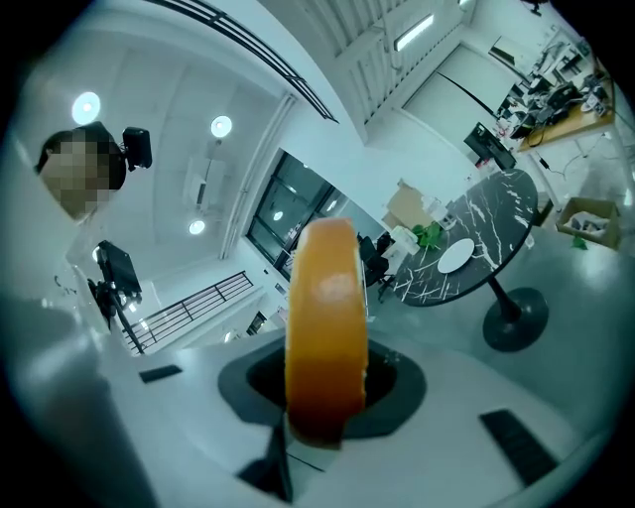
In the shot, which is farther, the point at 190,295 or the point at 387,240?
the point at 190,295

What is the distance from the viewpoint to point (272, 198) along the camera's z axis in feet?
16.062

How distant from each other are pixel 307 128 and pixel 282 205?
2.479m

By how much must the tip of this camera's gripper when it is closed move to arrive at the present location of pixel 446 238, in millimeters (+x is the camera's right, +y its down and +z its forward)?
(586, -117, 473)

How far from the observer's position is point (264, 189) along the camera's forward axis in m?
4.717

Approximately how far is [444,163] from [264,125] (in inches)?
190.90

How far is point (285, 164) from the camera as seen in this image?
4.323m

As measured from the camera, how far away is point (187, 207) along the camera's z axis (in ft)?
11.665

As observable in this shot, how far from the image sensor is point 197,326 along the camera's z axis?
11.231 feet

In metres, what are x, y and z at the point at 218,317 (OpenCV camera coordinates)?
(-3.337, 2.115, 4.041)

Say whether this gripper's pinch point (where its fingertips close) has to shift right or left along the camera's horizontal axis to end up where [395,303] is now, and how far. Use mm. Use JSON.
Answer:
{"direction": "right", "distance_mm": 1052}

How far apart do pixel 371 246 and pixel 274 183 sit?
3946mm

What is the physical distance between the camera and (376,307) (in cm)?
246.7

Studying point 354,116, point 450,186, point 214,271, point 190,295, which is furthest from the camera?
point 214,271

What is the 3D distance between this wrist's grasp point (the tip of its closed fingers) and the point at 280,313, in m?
5.292

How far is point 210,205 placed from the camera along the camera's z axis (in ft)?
14.058

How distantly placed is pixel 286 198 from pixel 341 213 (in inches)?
77.39

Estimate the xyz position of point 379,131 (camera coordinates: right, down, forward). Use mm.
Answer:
(1293, -2748, 2743)

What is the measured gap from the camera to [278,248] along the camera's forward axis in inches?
210.09

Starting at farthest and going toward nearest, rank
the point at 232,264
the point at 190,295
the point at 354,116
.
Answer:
the point at 232,264, the point at 190,295, the point at 354,116

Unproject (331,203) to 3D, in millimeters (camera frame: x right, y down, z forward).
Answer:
(261, -1352, 4060)

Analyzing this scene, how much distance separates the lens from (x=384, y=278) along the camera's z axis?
8.929 feet

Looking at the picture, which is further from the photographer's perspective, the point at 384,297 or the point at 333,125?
the point at 333,125

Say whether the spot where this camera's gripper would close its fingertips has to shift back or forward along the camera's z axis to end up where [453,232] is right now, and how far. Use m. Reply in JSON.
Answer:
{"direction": "forward", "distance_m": 0.447}

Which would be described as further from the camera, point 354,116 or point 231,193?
point 231,193

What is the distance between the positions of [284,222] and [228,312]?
359.3 cm

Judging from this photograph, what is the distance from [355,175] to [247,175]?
3180 mm
